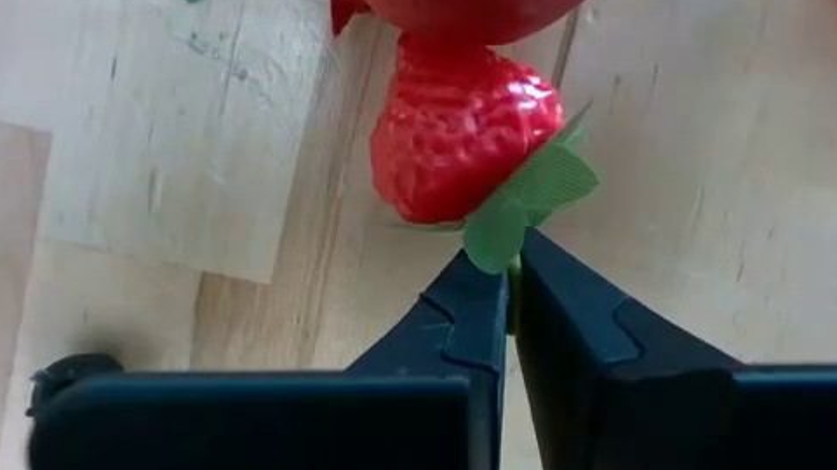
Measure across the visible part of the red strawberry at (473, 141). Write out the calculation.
Physical span ≈ 2.5 cm
Edge pixels: (380, 115), (527, 157)
Span in the image = √((527 − 380)² + (157 − 115)²) = 153 px
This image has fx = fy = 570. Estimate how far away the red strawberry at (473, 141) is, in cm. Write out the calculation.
Distance = focal length × physical span / span in the image = 570 × 2.5 / 153 = 9.3 cm
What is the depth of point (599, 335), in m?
0.065
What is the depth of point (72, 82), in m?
0.101
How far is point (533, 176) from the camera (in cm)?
9.1
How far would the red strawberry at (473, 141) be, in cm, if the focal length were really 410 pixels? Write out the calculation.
Distance = focal length × physical span / span in the image = 410 × 2.5 / 153 = 6.7 cm
